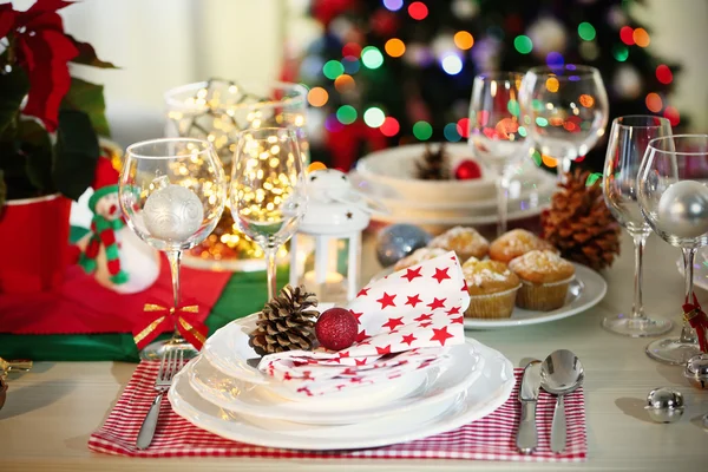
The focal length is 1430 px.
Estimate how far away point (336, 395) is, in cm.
117.8
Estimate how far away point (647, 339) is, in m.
1.445
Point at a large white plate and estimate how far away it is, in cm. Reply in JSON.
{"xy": [358, 432], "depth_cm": 118.6}
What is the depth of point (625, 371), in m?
1.366
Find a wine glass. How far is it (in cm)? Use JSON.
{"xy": [630, 211], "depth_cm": 144.9}
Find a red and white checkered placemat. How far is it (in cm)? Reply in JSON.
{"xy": [432, 447], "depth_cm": 119.9}
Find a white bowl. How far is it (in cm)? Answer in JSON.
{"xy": [413, 188], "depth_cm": 184.8}
